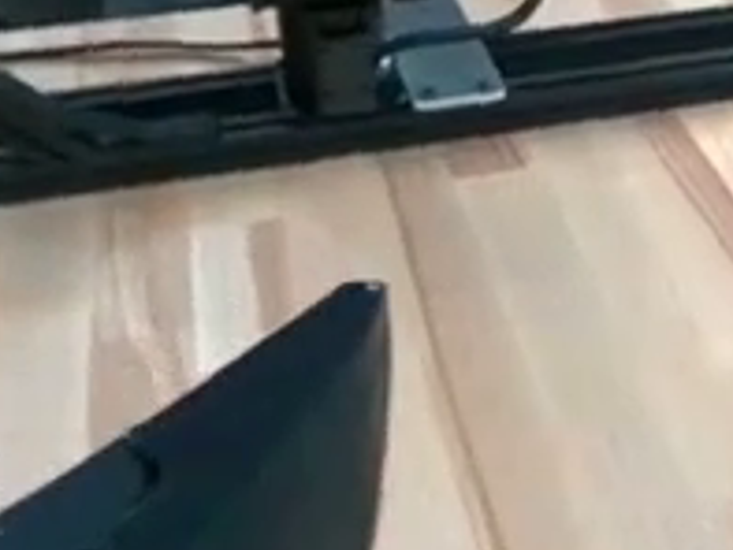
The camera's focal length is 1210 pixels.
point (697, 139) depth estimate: 63 centimetres
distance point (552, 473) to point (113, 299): 22 centimetres
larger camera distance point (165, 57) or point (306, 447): point (165, 57)
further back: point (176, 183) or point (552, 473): point (176, 183)
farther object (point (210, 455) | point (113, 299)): point (113, 299)
